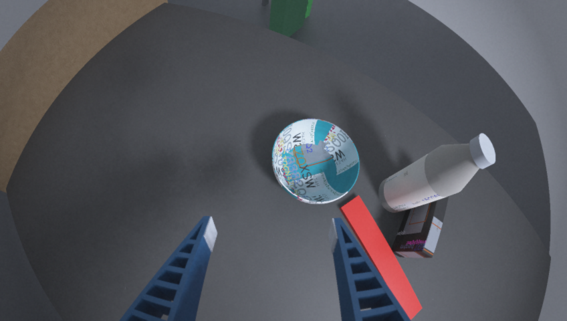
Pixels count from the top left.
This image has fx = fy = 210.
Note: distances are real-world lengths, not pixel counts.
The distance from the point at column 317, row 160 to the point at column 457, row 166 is 181 mm.
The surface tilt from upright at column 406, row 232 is 0 deg.
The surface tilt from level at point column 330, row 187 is 48 deg.
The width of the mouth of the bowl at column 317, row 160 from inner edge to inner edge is 103 mm.
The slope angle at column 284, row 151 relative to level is 54 deg.
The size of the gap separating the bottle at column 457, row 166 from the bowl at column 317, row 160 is 57 mm.
